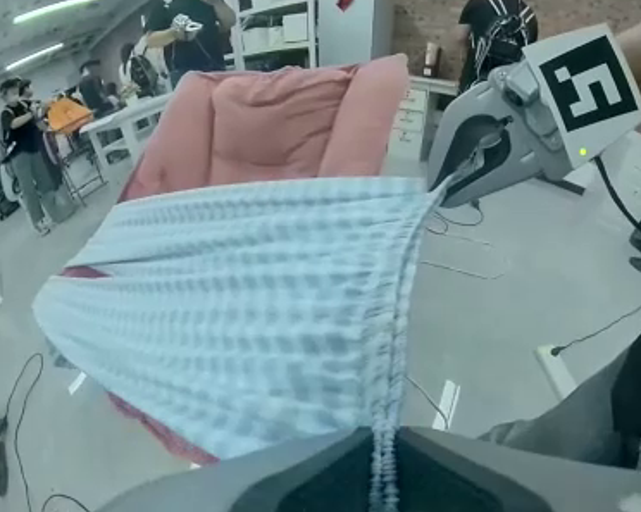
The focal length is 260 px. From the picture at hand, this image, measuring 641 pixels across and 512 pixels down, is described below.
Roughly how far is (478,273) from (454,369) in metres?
0.600

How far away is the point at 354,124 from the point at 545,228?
1851 millimetres

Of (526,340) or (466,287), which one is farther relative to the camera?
(466,287)

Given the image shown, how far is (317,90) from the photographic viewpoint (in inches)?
21.60

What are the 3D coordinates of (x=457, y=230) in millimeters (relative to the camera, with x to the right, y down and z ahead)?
(837, -183, 1479)

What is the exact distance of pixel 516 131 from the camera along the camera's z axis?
0.589 ft

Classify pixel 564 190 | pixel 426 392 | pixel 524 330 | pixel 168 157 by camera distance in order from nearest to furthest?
pixel 168 157 < pixel 426 392 < pixel 524 330 < pixel 564 190

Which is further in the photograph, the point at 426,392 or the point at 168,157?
the point at 426,392

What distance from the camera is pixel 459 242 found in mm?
1391

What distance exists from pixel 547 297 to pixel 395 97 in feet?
4.137

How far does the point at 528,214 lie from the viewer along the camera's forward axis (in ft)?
5.273

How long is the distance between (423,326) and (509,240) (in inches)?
37.38

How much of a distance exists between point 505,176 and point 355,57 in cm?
255.2

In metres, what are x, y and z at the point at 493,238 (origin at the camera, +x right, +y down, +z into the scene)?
(1.061, -0.139, 1.401)

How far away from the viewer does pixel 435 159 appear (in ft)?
0.769

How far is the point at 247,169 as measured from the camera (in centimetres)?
68.5

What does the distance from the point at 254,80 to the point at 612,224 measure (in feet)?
9.184

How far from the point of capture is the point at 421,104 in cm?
207.0

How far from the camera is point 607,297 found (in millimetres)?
935

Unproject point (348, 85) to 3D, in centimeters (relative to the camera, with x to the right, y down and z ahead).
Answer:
(4.7, -36.8, 52.4)

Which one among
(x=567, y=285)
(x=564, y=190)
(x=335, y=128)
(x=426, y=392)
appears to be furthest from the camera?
(x=564, y=190)

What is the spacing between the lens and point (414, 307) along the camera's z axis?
1.068 metres

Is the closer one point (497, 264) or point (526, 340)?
point (526, 340)
